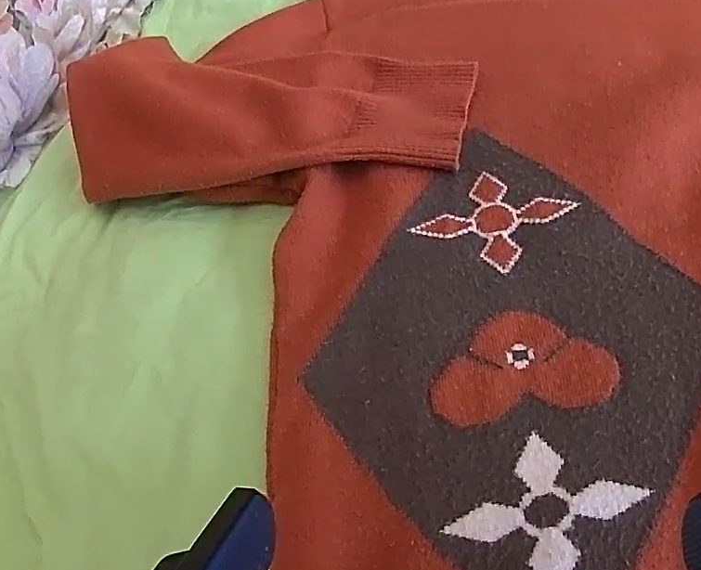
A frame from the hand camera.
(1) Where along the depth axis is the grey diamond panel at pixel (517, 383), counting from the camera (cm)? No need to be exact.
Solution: 20 cm
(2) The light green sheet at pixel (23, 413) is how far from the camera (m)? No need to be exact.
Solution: 0.27 m
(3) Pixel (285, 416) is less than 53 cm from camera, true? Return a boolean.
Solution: true
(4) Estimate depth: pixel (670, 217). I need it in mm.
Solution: 229 mm
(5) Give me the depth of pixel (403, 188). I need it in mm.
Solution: 272 mm
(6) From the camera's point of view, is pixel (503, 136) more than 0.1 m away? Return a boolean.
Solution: true
